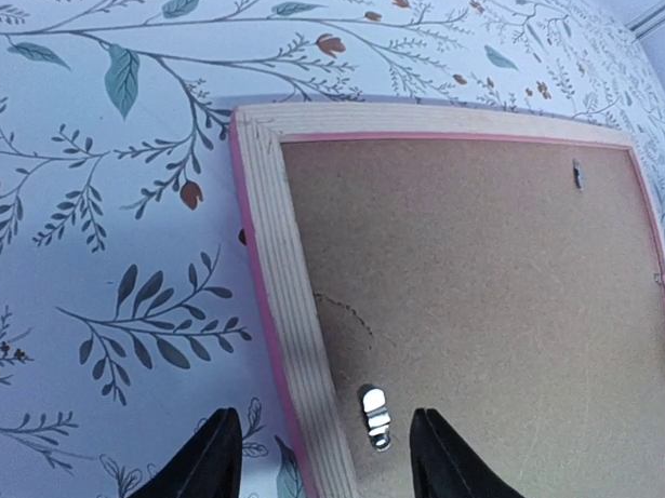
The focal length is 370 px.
Measured point to point, the surface at (545, 358) and the surface at (172, 57) are 22.1 centimeters apart.
In the depth comparison of the surface at (200, 286) and the surface at (545, 358), the closer one is the surface at (200, 286).
From the lens, the surface at (172, 57) is about 13.3 centimeters away.
